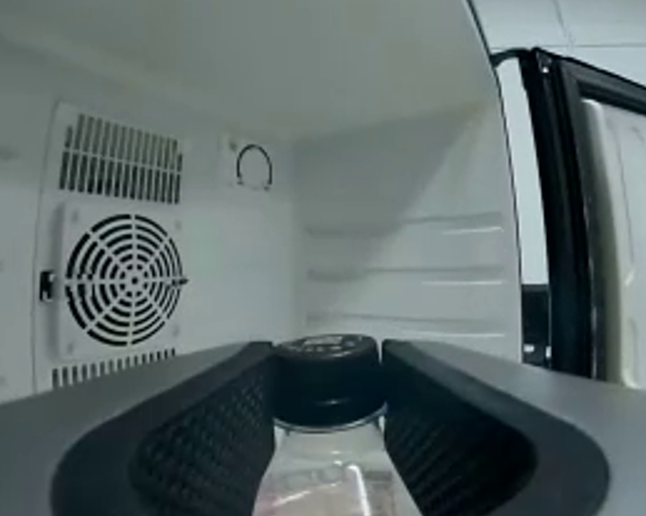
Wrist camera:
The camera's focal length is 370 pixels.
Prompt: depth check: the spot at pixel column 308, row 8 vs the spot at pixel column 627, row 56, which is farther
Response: spot at pixel column 627, row 56

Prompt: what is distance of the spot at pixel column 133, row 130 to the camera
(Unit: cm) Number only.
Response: 23.0

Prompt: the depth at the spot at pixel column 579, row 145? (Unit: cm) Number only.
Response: 24.4

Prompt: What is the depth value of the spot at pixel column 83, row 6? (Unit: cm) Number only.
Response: 13.6

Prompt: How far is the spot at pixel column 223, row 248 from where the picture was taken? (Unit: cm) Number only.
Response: 30.1

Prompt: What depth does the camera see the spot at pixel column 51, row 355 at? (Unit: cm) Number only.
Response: 19.2

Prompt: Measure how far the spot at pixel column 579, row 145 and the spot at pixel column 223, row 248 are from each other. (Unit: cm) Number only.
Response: 29.3

